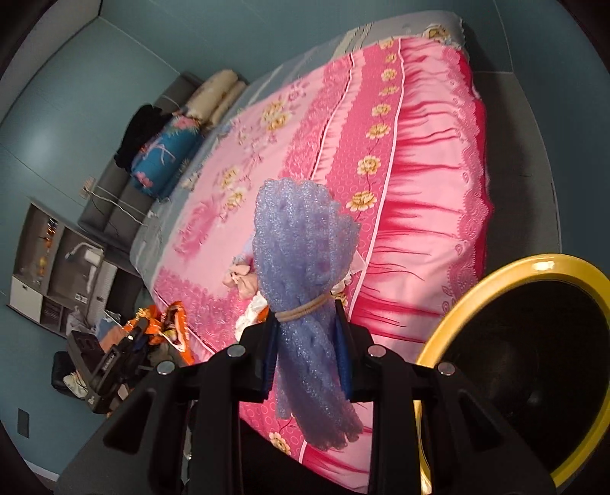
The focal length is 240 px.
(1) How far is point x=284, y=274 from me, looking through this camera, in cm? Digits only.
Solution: 9.8
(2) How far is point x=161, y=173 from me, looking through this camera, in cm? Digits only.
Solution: 131.9
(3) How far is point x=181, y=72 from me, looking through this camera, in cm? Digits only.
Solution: 170.7
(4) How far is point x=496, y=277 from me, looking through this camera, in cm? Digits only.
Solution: 16.0
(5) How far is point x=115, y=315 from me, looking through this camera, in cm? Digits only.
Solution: 118.9
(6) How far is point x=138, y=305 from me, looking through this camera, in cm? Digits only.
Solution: 153.0
